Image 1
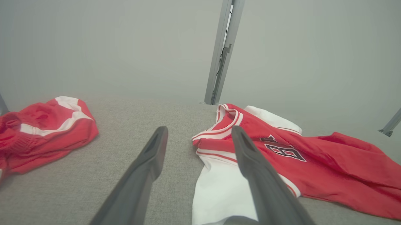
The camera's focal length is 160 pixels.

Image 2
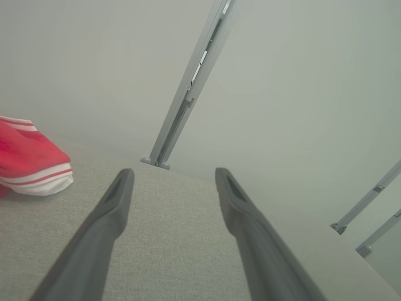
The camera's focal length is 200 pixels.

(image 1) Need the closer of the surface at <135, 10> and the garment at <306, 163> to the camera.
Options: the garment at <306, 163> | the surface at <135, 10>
the garment at <306, 163>
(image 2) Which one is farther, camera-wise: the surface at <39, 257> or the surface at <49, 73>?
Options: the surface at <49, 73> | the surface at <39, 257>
the surface at <49, 73>
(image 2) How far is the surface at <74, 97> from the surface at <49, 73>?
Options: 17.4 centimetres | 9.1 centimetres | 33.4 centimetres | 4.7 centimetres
9.1 centimetres
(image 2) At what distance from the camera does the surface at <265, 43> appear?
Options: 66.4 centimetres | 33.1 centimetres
66.4 centimetres
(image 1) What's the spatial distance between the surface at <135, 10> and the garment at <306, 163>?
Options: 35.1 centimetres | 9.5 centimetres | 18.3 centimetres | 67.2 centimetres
67.2 centimetres
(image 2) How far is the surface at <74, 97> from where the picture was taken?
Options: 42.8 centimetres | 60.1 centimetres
60.1 centimetres
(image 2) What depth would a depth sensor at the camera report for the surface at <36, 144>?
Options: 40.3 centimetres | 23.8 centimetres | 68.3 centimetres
23.8 centimetres
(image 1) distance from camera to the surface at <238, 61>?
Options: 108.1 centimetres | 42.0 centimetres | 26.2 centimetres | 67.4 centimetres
67.4 centimetres
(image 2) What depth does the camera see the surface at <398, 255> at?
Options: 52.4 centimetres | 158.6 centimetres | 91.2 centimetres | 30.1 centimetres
91.2 centimetres
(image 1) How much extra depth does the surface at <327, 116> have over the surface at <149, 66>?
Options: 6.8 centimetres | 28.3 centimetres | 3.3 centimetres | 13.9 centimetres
13.9 centimetres
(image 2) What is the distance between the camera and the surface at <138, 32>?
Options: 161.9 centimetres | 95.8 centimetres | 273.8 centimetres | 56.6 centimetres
56.6 centimetres
